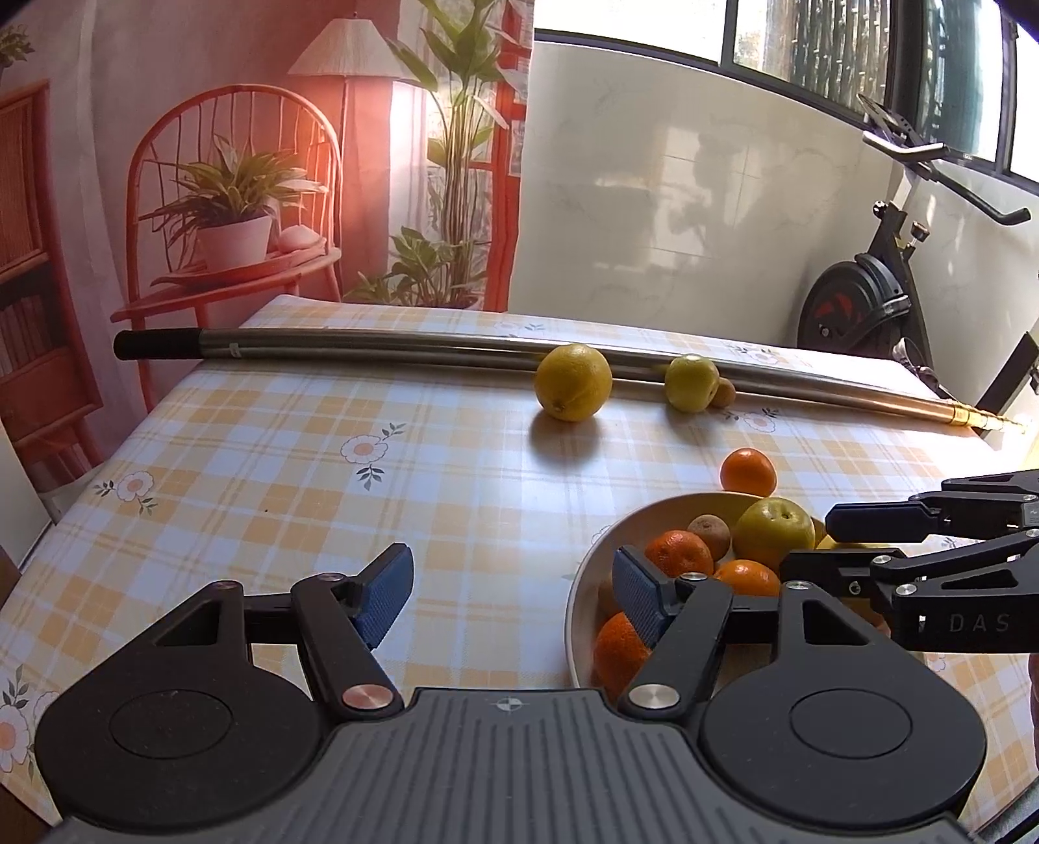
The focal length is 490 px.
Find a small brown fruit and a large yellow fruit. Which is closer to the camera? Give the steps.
Small brown fruit: at (715, 534), depth ≈ 23.4 cm
Large yellow fruit: at (571, 379), depth ≈ 33.0 cm
Comparison: 23.4 < 33.0
Closer: small brown fruit
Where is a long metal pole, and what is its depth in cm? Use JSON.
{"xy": [243, 344], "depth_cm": 39.3}
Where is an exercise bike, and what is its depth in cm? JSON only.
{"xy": [860, 309], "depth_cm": 106.2}
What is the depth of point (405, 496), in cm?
28.2
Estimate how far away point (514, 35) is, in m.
0.844
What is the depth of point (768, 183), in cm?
123.2
